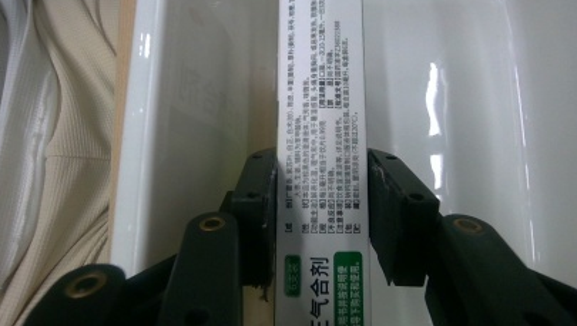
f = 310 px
**Question:** If you measured from the camera, would the spot at pixel x=307, y=232 or the white rectangular plastic bin at x=489, y=97 be closer? Answer in a sentence.
**Answer:** That's the spot at pixel x=307, y=232.

**Question:** How far does the camera sit from the spot at pixel x=282, y=295? Tell me briefly.
**Answer:** 3.4 inches or so.

**Question:** Which of the spot at pixel x=365, y=298 or the spot at pixel x=459, y=113 is the shorter distance from the camera? Answer in a sentence.
**Answer:** It looks like the spot at pixel x=365, y=298 is nearer.

**Question:** Find out if the spot at pixel x=346, y=262 is farther than 2 inches from the camera
**Answer:** Yes.

**Question:** In three-dimensional space, how far apart are the spot at pixel x=307, y=232 and the white rectangular plastic bin at x=489, y=97? Tell me briefly.
**Answer:** Around 6.5 inches.

**Question:** Tell me the distance from the viewpoint to the spot at pixel x=489, y=153. Tell me briefly.
**Answer:** Roughly 7.3 inches from the viewpoint.

